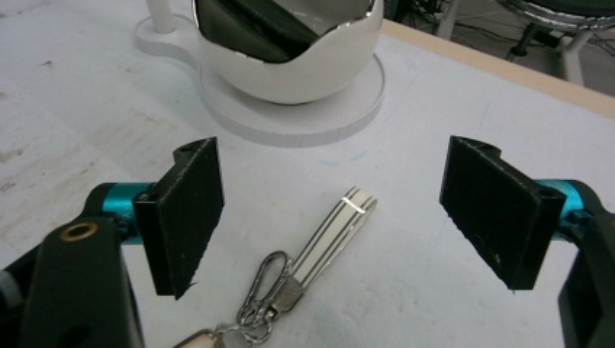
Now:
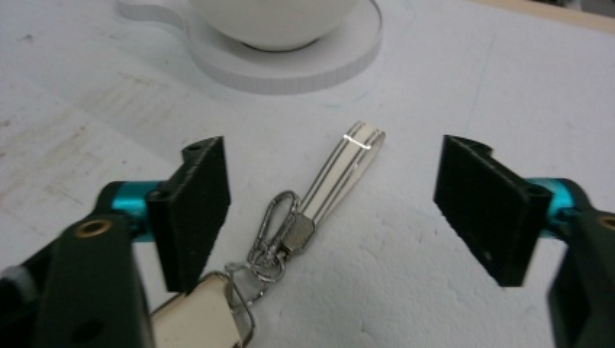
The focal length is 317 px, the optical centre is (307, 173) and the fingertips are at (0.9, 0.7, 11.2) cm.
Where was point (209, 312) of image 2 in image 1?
out of view
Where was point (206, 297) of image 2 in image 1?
out of view
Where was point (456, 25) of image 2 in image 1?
[453, 90]
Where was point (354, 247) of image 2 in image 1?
[338, 311]
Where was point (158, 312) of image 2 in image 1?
out of view
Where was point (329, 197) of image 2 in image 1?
[321, 259]
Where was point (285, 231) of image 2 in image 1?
[274, 293]
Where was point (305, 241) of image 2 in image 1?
[293, 303]
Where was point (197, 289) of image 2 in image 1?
[188, 346]
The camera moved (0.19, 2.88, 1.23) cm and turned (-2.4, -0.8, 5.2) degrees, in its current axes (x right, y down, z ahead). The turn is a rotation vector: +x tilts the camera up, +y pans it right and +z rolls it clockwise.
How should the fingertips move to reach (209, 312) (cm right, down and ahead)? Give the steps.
Match in image 1: out of view, so can't triangulate
Estimated depth ≈ 13.6 cm
Right of the camera = (x − centre x) × depth ÷ focal length = (209 − 307) × 13.6 ÷ 317 = -4.2 cm
Down from the camera = (y − centre y) × depth ÷ focal length = (312 − 173) × 13.6 ÷ 317 = 6.0 cm
Offset = (right, down, depth) − fingertips = (-4.2, 6.0, 13.6) − (0.9, 0.7, 11.2) = (-5.1, 5.3, 2.4) cm
If I closed now, would that point be between the fingertips? no
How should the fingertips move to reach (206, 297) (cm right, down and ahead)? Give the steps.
Match in image 1: out of view, so can't triangulate
Estimated depth ≈ 13.9 cm
Right of the camera = (x − centre x) × depth ÷ focal length = (206 − 307) × 13.9 ÷ 317 = -4.4 cm
Down from the camera = (y − centre y) × depth ÷ focal length = (297 − 173) × 13.9 ÷ 317 = 5.4 cm
Offset = (right, down, depth) − fingertips = (-4.4, 5.4, 13.9) − (0.9, 0.7, 11.2) = (-5.3, 4.7, 2.7) cm
If I closed now, would that point be between the fingertips? no
